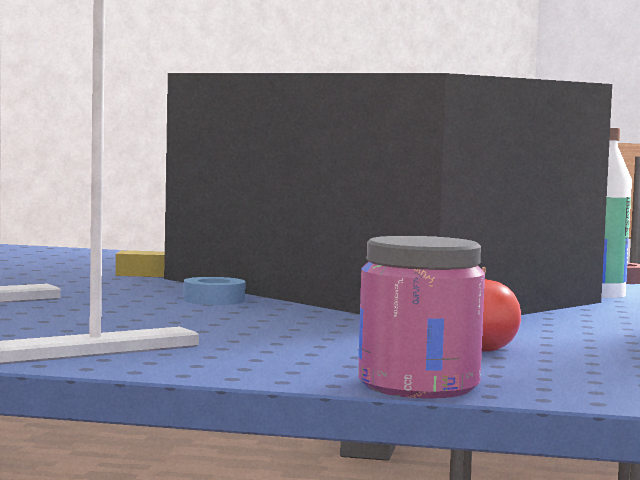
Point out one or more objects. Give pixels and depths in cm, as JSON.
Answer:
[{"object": "block", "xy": [139, 263], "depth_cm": 139.1}]

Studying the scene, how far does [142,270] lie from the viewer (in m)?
1.392

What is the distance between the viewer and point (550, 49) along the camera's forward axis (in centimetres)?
577.1

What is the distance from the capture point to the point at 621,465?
307.8 centimetres

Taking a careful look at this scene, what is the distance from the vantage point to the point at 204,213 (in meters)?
1.326

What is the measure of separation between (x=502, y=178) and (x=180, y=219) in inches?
14.55

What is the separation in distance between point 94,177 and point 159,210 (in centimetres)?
390.1

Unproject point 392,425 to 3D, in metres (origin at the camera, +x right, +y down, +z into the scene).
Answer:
(0.047, 0.120, 0.829)

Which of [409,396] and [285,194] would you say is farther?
[285,194]

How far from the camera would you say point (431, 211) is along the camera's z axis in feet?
3.640

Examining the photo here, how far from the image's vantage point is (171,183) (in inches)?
53.61

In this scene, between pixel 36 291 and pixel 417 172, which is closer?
pixel 417 172

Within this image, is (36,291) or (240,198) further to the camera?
(240,198)

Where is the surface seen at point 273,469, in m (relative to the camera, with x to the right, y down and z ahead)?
(-0.118, 0.580, 3.237)

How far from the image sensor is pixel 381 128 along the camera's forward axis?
114.6cm

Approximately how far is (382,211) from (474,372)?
32.6cm

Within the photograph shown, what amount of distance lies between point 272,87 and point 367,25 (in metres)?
4.115

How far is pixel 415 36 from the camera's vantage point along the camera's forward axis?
213.92 inches
